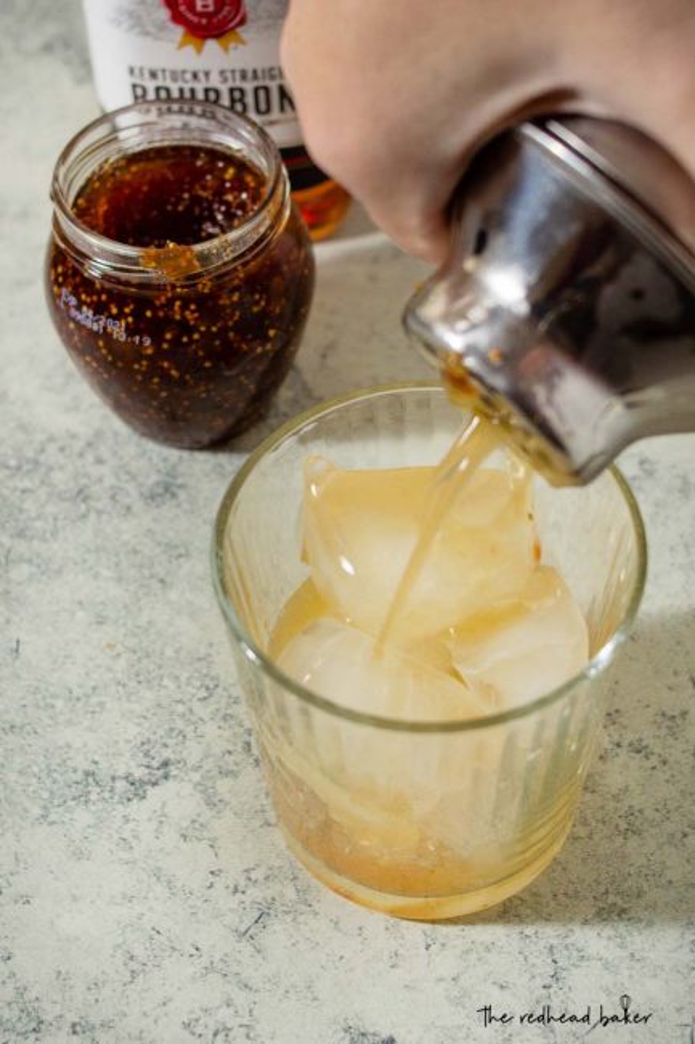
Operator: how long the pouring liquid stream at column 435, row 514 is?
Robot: roughly 59 millimeters
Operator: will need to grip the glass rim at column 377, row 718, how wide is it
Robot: roughly 91 millimeters
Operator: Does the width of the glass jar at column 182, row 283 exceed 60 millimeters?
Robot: yes
